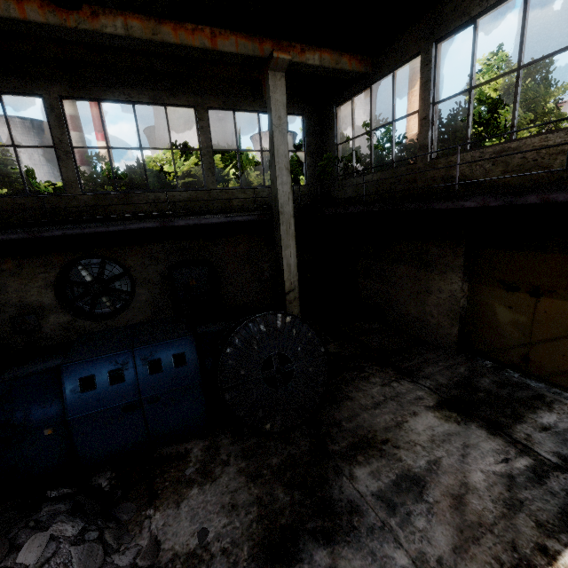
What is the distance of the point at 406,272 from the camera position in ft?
28.3

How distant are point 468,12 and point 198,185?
12596 mm

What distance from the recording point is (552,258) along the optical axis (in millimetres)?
5641

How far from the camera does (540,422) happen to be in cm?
507

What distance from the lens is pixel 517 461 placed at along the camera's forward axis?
4340 mm

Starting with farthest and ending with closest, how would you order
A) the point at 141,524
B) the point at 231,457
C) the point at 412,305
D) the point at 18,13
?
the point at 412,305 > the point at 18,13 > the point at 231,457 > the point at 141,524

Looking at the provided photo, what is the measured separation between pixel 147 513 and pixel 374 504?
317cm

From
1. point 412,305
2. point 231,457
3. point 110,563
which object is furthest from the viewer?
point 412,305

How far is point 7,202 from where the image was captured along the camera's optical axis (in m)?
7.91

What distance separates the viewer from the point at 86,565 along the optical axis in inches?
131

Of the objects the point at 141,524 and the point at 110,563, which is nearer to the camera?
the point at 110,563

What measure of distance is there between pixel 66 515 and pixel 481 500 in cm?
547

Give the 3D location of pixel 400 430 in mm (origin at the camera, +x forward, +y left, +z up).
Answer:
(5109, -2100, -2643)

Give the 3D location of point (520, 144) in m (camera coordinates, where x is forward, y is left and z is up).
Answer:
(5.54, -4.62, 2.73)

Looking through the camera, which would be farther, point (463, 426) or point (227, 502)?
point (463, 426)

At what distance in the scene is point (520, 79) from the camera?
215 inches

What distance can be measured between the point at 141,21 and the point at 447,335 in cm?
1036

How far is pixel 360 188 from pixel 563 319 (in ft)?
21.2

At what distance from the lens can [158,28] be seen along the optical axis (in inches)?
243

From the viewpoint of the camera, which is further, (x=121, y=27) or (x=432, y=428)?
(x=121, y=27)

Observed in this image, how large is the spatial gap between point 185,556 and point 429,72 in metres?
10.3

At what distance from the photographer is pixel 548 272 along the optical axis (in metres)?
5.73

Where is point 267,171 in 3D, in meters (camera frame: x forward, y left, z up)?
(15.85, 0.92, 6.27)
